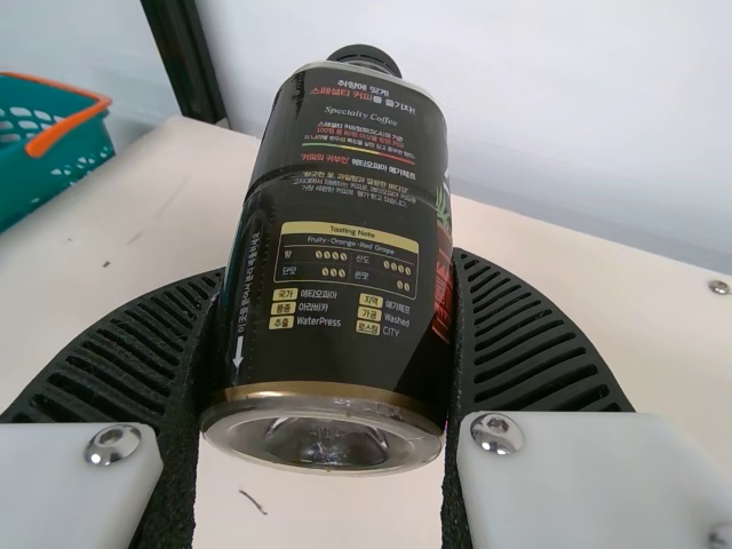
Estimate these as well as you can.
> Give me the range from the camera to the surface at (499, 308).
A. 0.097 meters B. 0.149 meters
A. 0.097 meters
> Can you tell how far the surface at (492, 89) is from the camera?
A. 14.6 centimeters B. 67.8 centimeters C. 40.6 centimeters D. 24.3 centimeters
C. 40.6 centimeters
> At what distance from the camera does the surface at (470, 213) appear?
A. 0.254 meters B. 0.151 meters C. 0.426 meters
C. 0.426 meters
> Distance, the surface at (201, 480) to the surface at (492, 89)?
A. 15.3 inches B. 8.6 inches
A. 15.3 inches
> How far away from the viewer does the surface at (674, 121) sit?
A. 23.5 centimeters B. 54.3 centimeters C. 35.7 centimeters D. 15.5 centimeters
C. 35.7 centimeters
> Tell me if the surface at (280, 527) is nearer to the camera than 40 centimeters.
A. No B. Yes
B. Yes
